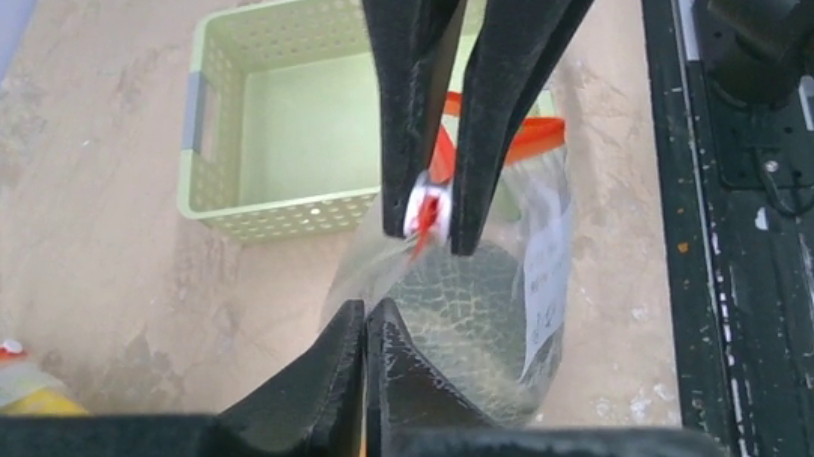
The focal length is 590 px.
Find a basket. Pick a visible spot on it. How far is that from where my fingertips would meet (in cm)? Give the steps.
Where the fingertips would meet: pixel (367, 312), depth ≈ 14.8 cm
Basket: pixel (280, 142), depth ≈ 56.3 cm
Ahead = object depth - fingertip depth = 56.3 - 14.8 = 41.5 cm
Right of the fingertips ≈ -10.7 cm
Down from the fingertips ≈ -9.4 cm
Distance = sqrt(ahead^2 + right^2 + down^2) = sqrt(41.5^2 + (-10.7)^2 + (-9.4)^2) = 43.9 cm
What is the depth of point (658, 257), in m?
0.460
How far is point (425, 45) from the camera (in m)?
0.106
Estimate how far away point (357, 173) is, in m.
0.535
